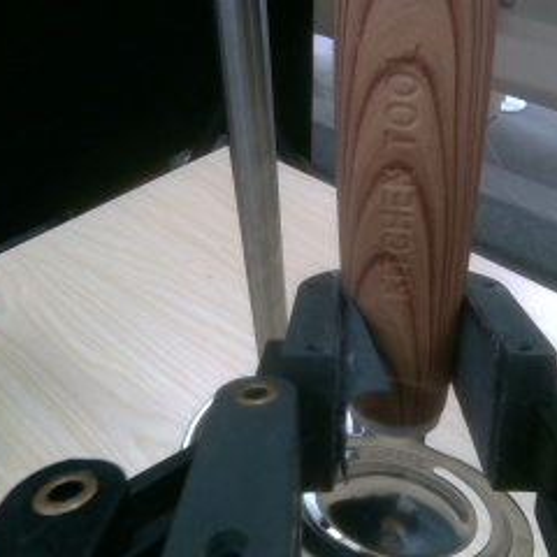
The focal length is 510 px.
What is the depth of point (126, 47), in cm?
114.8
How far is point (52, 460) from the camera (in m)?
0.354
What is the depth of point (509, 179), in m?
1.586
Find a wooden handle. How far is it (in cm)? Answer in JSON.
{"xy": [414, 42], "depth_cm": 7.2}
